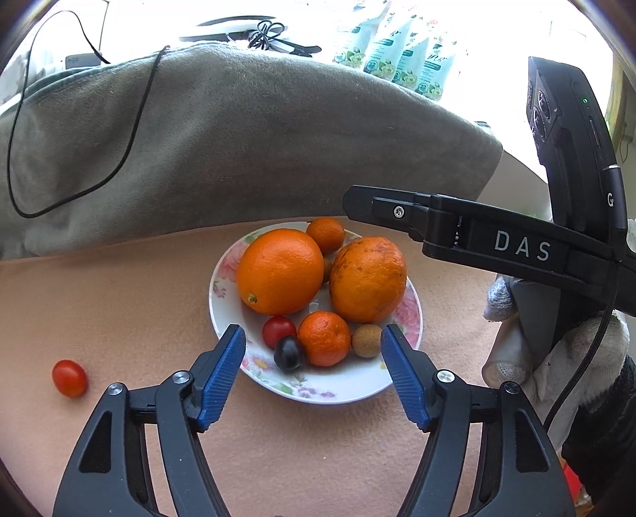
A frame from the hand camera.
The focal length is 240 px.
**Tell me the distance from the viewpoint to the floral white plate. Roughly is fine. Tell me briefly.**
Roughly 0.14m.

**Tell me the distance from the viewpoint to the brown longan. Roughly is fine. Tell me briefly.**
Roughly 0.17m.

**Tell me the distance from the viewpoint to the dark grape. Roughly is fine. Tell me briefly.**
Roughly 0.15m.

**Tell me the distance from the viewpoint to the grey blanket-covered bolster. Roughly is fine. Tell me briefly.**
Roughly 0.18m.

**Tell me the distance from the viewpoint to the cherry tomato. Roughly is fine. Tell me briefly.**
Roughly 0.17m.

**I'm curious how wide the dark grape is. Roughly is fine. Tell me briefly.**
Roughly 0.02m.

